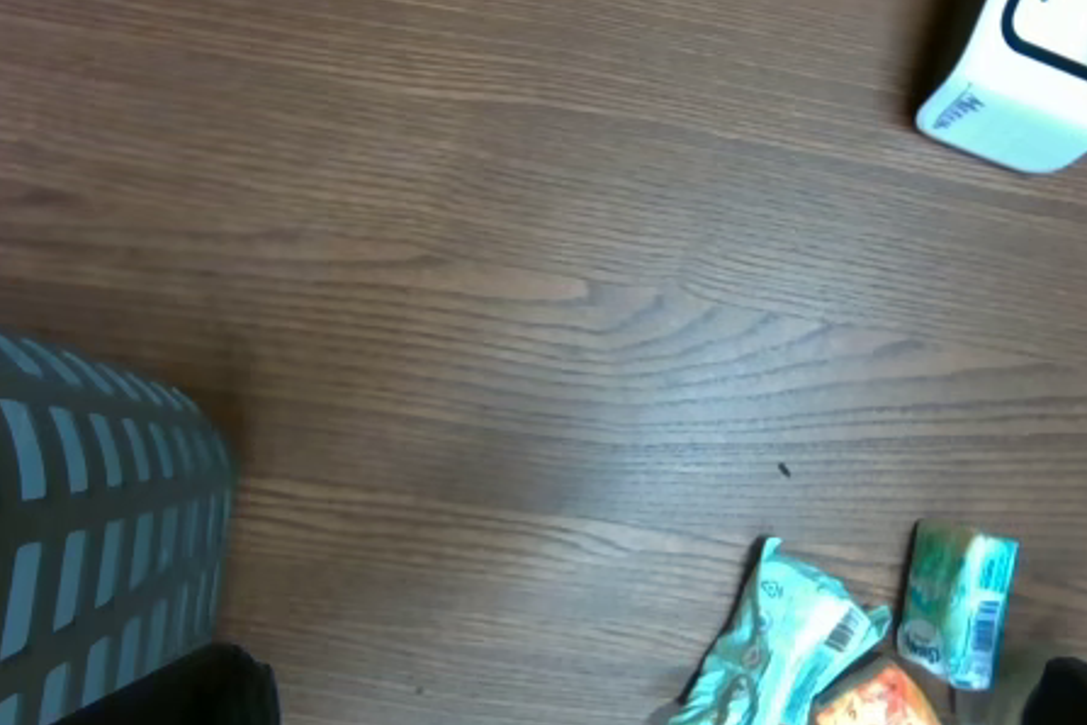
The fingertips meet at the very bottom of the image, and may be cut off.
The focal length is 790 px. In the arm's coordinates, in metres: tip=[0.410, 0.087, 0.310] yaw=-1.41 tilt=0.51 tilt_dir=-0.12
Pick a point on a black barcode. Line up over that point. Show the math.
Black barcode: pixel (988, 614)
Going straight down, the gripper lands at: (547, 495)
Error right in the image ≈ 0.213 m
Error up in the image ≈ -0.056 m
Image right, in the arm's axes = (cos(yaw), sin(yaw)) = (cos(-1.41), sin(-1.41)) = (0.160, -0.987)
Image up, in the arm's axes = (-sin(yaw), cos(yaw)) = (0.987, 0.160)
Move = error right × image right + error up × image up = 0.213 × (0.160, -0.987) + (-0.056) × (0.987, 0.160) = (-0.021, -0.219) m
Target = tip + move = (0.410, 0.087) + (-0.021, -0.219) = (0.389, -0.132) m
Distance to move = √((-0.021)² + (-0.219)²) = 0.220 m
Lined up before moving (within 0.02 m)? 0.220 ≥ 0.02, so no
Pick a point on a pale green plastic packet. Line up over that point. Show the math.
Pale green plastic packet: pixel (798, 633)
Going straight down, the gripper lands at: (547, 495)
Error right in the image ≈ 0.124 m
Error up in the image ≈ -0.068 m
Image right, in the arm's axes = (cos(yaw), sin(yaw)) = (cos(-1.41), sin(-1.41)) = (0.160, -0.987)
Image up, in the arm's axes = (-sin(yaw), cos(yaw)) = (0.987, 0.160)
Move = error right × image right + error up × image up = 0.124 × (0.160, -0.987) + (-0.068) × (0.987, 0.160) = (-0.047, -0.133) m
Target = tip + move = (0.410, 0.087) + (-0.047, -0.133) = (0.363, -0.046) m
Distance to move = √((-0.047)² + (-0.133)²) = 0.141 m
Lined up before moving (within 0.02 m)? 0.141 ≥ 0.02, so no
